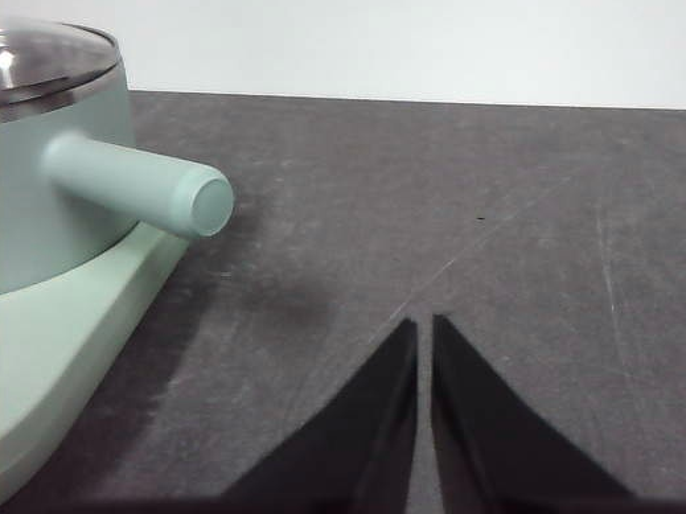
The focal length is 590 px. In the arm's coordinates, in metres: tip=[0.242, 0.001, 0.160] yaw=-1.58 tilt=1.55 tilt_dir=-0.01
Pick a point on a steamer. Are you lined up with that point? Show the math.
Steamer: at (41, 190)
Spot straight below the gripper: below the image
Offset right in the image: about -0.168 m
Offset up in the image: about 0.144 m
Image right, in the arm's axes = (cos(yaw), sin(yaw)) = (cos(-1.58), sin(-1.58)) = (-0.009, -1.000)
Image up, in the arm's axes = (-sin(yaw), cos(yaw)) = (1.000, -0.009)
Move = offset right * image right + offset up * image up = -0.168 * (-0.009, -1.000) + 0.144 * (1.000, -0.009) = (0.146, 0.167) m
Target = tip + move = (0.242, 0.001) + (0.146, 0.167) = (0.388, 0.168) m
Length of the move = sqrt(0.146^2 + 0.167^2) = 0.222 m
Lined up (within 0.02 m)? 0.222 >= 0.02, so no
